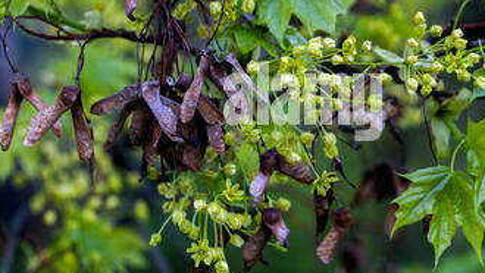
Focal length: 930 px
- Is the young leaf @ (x=441, y=207) more than 3 in wide, edge to edge? (Y/N)
= N.
- How far does the dried seed pod @ (x=194, y=91) extend at its longest, in inches?
= 1.4
- what is distance of the dried seed pod @ (x=194, y=91) to the camera
Give it in inches.
= 18.5
